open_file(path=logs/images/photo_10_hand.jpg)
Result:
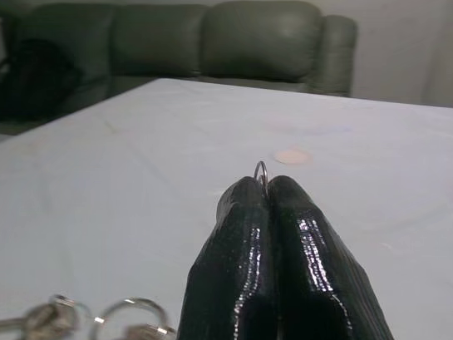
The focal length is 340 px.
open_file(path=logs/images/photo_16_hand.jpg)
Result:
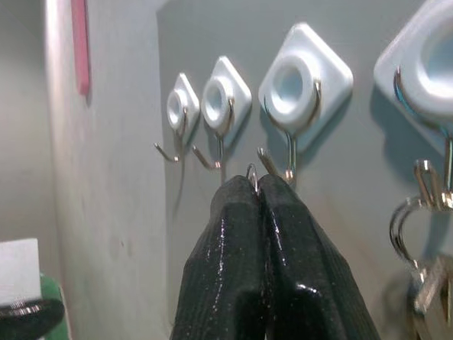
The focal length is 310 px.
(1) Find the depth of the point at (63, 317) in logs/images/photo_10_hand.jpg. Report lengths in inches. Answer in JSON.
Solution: {"answer_in": 8.0}
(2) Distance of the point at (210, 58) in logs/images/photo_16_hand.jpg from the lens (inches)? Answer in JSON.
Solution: {"answer_in": 7.6}
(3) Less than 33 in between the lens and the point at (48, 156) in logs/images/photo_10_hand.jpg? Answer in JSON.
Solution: {"answer": true}
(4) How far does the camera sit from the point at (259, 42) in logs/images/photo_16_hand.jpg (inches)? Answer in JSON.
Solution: {"answer_in": 5.9}
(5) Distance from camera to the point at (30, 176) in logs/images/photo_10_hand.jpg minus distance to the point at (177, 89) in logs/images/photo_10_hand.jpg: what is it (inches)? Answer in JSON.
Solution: {"answer_in": -19.1}
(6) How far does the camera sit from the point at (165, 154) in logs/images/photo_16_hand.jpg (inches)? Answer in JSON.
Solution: {"answer_in": 10.7}
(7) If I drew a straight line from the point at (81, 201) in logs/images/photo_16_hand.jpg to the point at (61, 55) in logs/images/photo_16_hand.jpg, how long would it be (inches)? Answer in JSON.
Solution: {"answer_in": 15.5}
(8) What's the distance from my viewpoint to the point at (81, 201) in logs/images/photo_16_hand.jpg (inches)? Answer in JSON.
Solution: {"answer_in": 32.5}
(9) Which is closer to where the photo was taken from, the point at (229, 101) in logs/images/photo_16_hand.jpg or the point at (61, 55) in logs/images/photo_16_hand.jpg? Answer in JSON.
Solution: {"answer": "point at (229, 101) in logs/images/photo_16_hand.jpg"}
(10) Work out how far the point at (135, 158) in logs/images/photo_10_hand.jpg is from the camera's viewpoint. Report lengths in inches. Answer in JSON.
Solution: {"answer_in": 16.7}
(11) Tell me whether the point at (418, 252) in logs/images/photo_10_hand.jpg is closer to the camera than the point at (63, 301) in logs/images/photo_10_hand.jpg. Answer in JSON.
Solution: {"answer": false}
